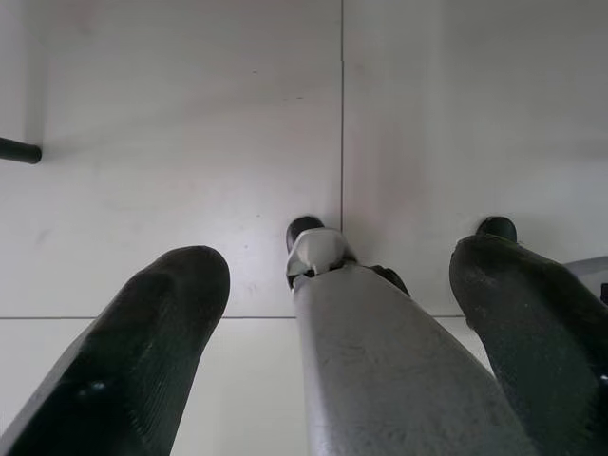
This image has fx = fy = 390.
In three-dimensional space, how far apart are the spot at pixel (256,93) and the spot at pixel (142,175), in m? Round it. 0.22 meters
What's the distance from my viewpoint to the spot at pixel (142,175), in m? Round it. 0.62 meters
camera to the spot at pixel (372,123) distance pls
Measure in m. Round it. 0.61 meters
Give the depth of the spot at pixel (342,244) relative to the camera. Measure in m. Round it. 0.34 meters
